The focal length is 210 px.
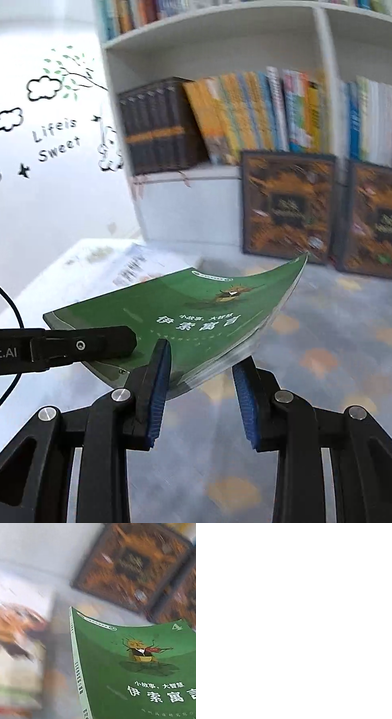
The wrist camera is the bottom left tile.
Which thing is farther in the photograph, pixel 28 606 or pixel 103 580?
pixel 103 580

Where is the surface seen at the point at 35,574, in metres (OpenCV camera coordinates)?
(-0.156, -0.118, 0.504)

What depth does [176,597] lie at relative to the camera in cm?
52.5

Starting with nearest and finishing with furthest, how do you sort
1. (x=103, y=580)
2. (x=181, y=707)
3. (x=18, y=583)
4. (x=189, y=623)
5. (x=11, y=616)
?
(x=181, y=707), (x=11, y=616), (x=18, y=583), (x=103, y=580), (x=189, y=623)

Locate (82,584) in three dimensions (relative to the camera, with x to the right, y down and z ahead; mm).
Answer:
(-39, -89, 514)

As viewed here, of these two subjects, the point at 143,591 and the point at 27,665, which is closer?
the point at 27,665

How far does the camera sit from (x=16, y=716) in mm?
250

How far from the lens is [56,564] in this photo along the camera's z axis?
517mm

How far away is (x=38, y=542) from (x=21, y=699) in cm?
38.1

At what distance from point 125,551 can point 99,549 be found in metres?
0.059

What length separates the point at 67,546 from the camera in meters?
0.486

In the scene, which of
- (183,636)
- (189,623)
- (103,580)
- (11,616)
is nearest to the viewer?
(183,636)

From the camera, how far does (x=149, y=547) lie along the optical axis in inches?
17.88

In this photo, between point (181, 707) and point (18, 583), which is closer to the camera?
point (181, 707)

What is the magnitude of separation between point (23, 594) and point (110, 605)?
25.4 centimetres

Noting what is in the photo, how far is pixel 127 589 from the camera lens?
52.0 cm

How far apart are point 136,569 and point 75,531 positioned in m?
0.172

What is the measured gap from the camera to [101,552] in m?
0.467

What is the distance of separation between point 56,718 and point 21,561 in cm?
39.4

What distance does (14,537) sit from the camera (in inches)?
18.08

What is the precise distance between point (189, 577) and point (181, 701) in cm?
42.8

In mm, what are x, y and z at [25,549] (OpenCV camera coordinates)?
(-182, -181, 484)

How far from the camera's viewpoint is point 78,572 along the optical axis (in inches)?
19.60
